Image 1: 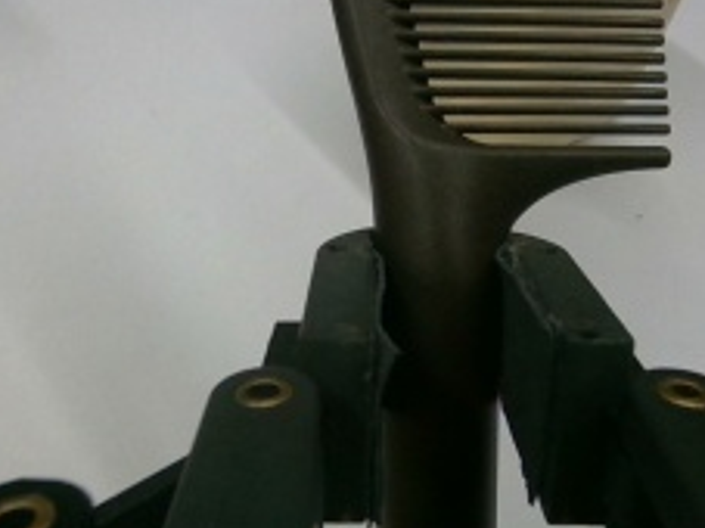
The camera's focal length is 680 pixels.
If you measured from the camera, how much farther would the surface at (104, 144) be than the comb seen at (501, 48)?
20.1 centimeters
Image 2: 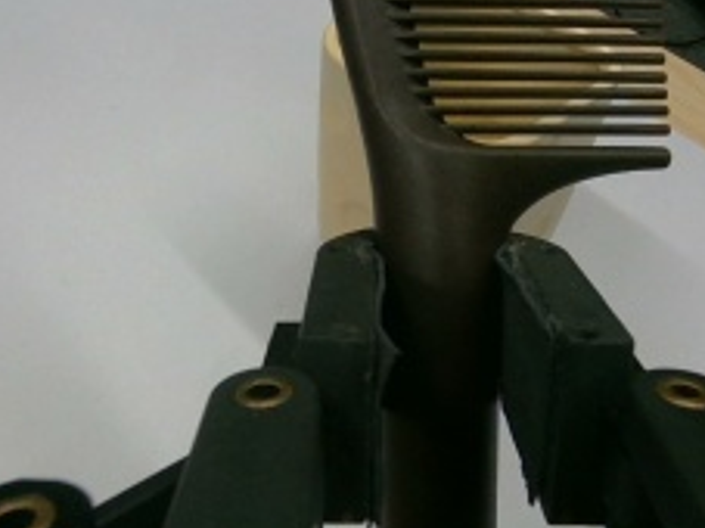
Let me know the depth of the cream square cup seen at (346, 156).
23.7 centimeters
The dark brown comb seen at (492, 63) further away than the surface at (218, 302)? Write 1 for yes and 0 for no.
0
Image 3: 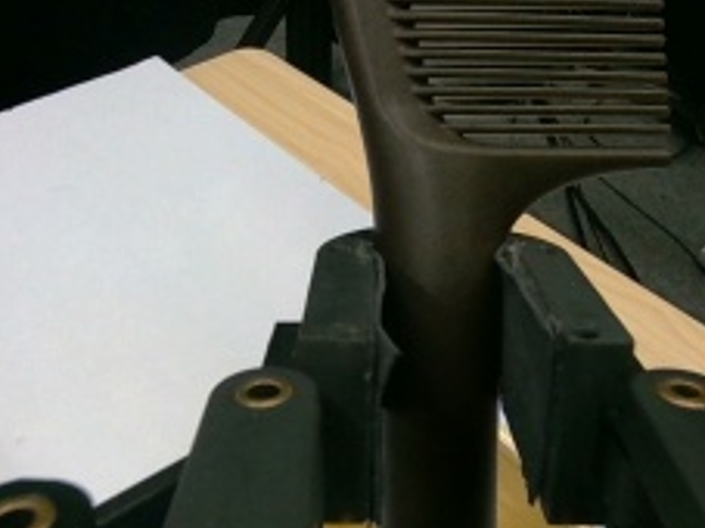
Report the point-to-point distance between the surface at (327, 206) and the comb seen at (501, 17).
34.8 centimeters
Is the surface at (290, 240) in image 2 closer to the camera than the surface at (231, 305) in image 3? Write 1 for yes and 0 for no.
1
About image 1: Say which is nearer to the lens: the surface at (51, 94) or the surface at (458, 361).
the surface at (458, 361)
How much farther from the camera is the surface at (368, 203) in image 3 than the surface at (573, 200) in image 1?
17.4 centimeters
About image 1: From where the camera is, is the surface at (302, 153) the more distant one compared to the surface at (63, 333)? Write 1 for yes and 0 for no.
1
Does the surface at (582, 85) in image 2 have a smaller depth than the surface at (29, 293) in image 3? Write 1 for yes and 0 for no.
1
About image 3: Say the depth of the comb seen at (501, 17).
8.3 centimeters
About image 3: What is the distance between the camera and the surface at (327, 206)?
42.9 centimeters
